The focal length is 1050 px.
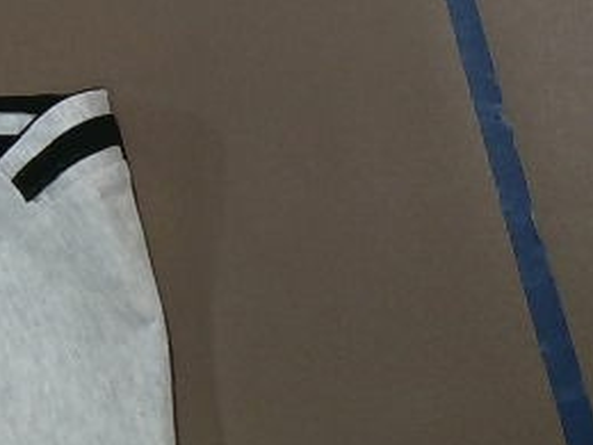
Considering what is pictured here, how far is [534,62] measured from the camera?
0.360m

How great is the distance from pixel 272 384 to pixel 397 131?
0.098 meters

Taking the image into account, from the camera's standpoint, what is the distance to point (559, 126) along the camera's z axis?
351 mm

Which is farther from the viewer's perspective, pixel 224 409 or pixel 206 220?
pixel 206 220

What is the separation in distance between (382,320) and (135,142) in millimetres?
122

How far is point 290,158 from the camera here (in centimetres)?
37.9

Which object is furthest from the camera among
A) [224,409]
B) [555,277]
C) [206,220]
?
[206,220]

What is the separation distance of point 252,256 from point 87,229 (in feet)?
0.191

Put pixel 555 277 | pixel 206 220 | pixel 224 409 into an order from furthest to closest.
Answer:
pixel 206 220, pixel 224 409, pixel 555 277

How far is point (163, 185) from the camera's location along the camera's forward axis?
39.2 centimetres

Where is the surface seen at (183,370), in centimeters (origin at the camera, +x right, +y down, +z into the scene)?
(-3.9, 5.1, 36.6)

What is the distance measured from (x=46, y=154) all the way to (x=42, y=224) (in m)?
0.026

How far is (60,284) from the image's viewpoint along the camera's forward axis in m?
0.381

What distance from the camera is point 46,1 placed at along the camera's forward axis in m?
0.438

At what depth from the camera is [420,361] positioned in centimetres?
34.1

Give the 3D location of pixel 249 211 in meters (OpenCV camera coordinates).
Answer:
(-0.017, -0.004, 0.377)

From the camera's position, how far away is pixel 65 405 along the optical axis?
37.2 cm

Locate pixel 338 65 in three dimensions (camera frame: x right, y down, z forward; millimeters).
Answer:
(15, -58, 384)

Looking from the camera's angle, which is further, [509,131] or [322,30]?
[322,30]

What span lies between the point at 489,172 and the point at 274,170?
0.253ft

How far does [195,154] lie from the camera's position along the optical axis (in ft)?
1.287

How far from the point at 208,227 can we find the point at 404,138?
0.077 m
